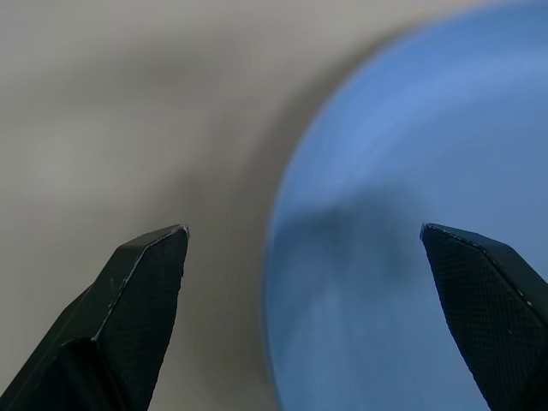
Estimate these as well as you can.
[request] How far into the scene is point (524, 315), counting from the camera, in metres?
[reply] approximately 0.062 m
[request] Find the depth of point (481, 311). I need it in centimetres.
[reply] approximately 7.4 cm
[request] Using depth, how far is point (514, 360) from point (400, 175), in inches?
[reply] approximately 2.8 in
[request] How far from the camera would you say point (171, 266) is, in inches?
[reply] approximately 3.5 in
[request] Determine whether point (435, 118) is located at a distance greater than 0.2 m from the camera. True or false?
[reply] false
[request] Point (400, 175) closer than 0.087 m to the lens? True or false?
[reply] false
